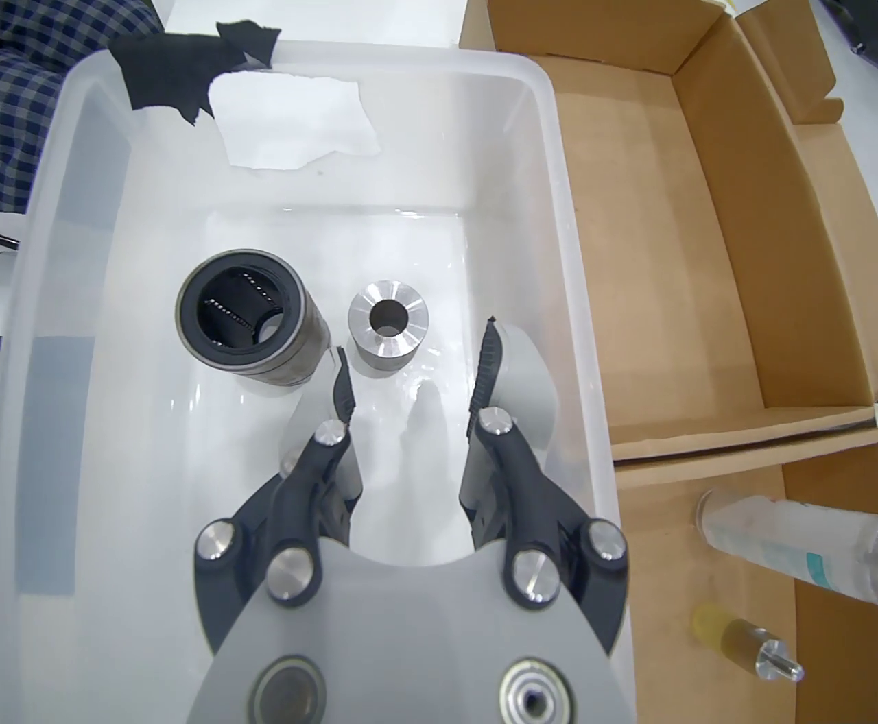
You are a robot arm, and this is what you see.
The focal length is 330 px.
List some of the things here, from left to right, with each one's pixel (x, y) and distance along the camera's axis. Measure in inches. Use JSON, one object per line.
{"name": "clear plastic bin", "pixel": [118, 445], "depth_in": 6.4}
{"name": "black tape", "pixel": [178, 71], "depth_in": 4.9}
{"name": "silver metal cylinder", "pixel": [244, 312], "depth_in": 6.6}
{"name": "white paper piece", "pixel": [265, 120], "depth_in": 5.9}
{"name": "silver metal cylinder", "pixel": [388, 320], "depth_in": 6.5}

